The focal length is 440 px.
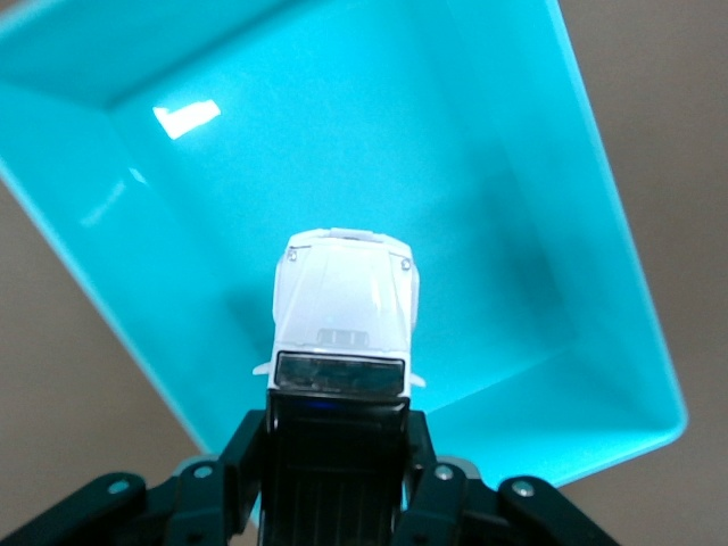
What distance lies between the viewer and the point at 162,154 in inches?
11.21

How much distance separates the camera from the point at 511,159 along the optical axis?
0.29 meters

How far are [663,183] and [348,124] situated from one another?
8.66 inches

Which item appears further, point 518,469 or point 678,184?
point 678,184

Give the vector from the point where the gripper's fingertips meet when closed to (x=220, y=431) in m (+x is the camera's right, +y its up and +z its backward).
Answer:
(-0.073, -0.030, -0.086)

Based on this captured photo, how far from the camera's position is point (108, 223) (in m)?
0.24

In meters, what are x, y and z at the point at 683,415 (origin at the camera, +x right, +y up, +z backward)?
(0.172, -0.077, -0.236)

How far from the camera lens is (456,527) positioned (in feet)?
0.29

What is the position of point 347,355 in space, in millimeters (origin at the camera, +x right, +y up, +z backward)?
(-6, -26, -143)

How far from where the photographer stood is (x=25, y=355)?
12.68 inches

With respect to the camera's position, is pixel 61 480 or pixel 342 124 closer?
pixel 342 124

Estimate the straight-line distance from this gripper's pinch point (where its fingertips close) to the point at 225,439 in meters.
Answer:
0.12

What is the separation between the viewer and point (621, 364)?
0.895 ft

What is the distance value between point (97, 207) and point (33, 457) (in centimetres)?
24.4

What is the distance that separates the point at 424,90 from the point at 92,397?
0.33 m

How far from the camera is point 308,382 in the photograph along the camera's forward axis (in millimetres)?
139

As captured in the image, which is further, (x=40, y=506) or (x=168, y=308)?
(x=40, y=506)

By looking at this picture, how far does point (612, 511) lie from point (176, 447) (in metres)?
0.37

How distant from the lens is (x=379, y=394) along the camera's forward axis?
0.451 ft

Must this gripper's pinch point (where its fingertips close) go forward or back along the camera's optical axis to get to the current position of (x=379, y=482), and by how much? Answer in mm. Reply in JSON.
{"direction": "back", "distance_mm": 31}

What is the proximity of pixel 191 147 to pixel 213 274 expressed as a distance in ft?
0.28

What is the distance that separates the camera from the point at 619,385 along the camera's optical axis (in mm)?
282

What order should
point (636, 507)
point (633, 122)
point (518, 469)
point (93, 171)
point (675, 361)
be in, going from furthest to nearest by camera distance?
point (636, 507) → point (675, 361) → point (633, 122) → point (518, 469) → point (93, 171)

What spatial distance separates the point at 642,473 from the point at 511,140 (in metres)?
0.30

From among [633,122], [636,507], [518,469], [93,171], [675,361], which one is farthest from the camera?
[636,507]

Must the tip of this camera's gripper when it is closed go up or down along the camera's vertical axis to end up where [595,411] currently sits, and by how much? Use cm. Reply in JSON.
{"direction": "down", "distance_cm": 2.8}

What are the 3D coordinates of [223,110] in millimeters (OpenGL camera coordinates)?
(-91, 104, -279)
